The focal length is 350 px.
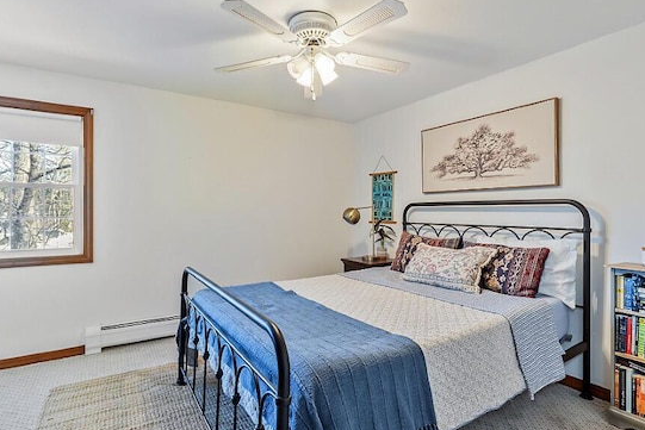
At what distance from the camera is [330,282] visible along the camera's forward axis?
2838 mm

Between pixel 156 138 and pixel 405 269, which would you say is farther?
pixel 156 138

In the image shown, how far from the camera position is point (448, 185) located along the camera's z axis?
3373 mm

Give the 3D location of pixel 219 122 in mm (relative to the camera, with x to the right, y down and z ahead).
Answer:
(-1071, -974, 3786)

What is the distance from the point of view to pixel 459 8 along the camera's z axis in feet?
6.59

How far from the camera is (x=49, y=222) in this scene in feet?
10.3

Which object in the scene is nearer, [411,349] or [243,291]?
[411,349]

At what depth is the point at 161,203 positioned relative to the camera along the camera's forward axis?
11.5 ft

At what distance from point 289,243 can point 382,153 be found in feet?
5.08

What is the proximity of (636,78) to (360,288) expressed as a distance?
7.43ft

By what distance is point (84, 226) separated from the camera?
3.20 metres

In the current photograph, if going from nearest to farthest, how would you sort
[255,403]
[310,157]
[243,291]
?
[255,403]
[243,291]
[310,157]

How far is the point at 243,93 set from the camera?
11.6 feet

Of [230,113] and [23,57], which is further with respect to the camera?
[230,113]

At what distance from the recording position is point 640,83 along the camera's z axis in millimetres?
2175

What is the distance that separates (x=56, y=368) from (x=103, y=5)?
268cm

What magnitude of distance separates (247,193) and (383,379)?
9.62ft

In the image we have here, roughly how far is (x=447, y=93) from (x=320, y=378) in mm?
3026

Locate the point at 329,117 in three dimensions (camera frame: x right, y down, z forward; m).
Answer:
(0.09, -1.21, 4.41)

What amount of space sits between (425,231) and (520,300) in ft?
5.14

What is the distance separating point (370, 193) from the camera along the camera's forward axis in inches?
173

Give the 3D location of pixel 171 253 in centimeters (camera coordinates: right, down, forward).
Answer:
(-149, 38, 355)

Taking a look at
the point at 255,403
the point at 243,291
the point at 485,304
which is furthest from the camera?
the point at 243,291
